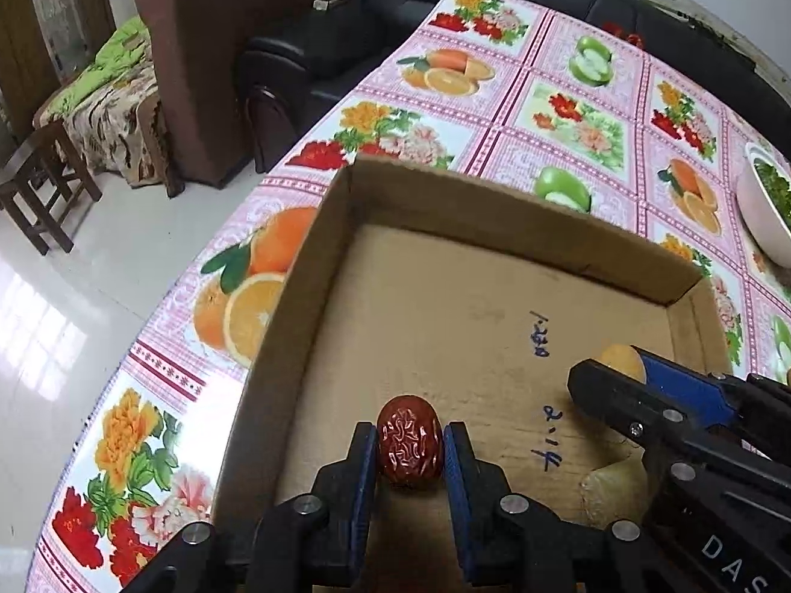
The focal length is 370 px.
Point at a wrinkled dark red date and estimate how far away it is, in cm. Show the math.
Pixel: (409, 428)
Edges: (408, 395), (411, 486)
Apparent size = sqrt((411 - 408)^2 + (486 - 395)^2) = 91 px
Physical size ≈ 3.0 cm
Distance = focal length * physical size / apparent size = 370 * 3.0 / 91 = 12.2 cm
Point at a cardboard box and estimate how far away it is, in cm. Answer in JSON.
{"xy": [422, 281], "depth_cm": 16.8}
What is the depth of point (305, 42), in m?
0.79
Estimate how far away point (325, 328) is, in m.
0.15
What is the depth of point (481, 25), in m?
0.27
